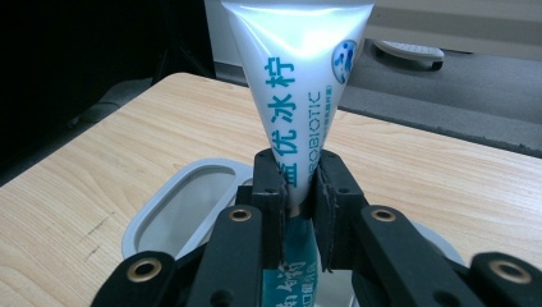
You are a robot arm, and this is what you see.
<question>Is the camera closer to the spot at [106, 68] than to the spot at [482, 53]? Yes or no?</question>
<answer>no</answer>
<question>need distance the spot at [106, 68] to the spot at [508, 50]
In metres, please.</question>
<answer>1.675</answer>
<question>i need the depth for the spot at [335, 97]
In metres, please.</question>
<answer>0.079</answer>
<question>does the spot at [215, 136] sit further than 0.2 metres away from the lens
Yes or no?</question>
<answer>yes</answer>
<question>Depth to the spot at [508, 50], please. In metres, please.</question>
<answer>0.997</answer>
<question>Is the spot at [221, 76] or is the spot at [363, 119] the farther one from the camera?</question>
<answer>spot at [221, 76]</answer>
